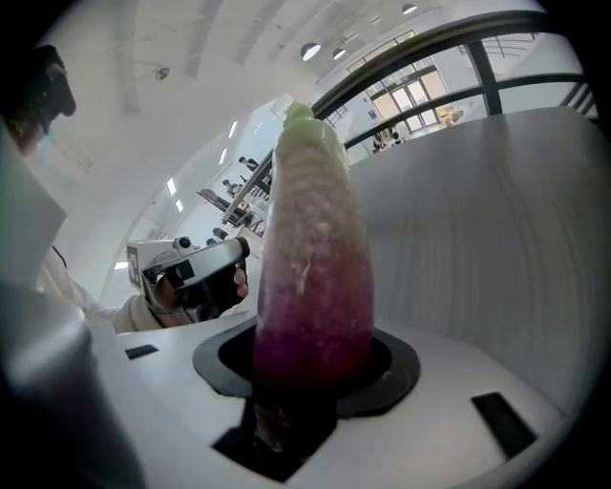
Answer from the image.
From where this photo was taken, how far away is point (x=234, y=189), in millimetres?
I'd estimate 4483 mm.
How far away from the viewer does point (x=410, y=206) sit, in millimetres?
It's 258 mm away.
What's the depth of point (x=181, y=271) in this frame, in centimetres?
11.1 cm, roughly.
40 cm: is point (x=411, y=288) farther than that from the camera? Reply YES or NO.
NO
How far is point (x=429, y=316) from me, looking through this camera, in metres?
It's about 0.143 m away.
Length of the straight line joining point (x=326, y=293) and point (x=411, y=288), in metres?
Looks like 0.206 m.
